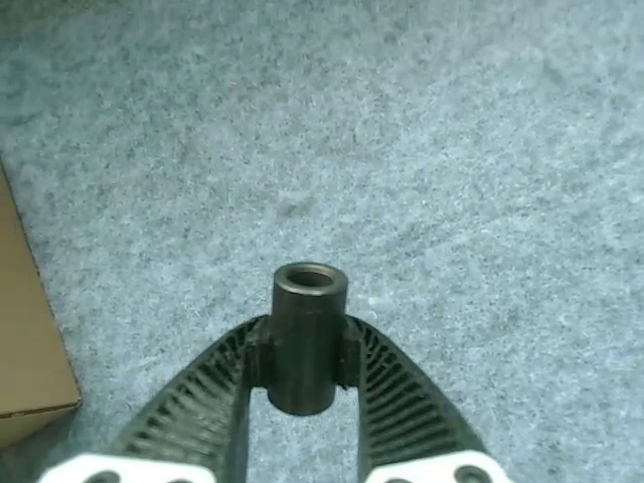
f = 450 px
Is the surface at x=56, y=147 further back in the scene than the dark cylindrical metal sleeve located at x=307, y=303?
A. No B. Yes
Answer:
B. Yes
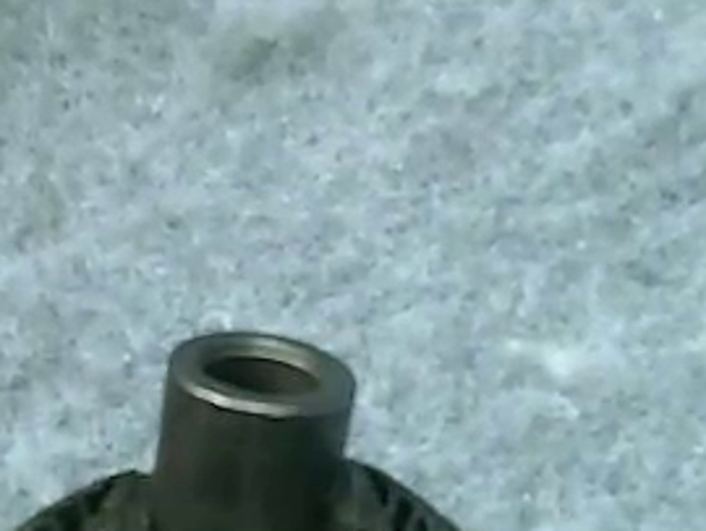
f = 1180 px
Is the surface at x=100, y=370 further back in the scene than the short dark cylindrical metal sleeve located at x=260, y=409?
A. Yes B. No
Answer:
A. Yes
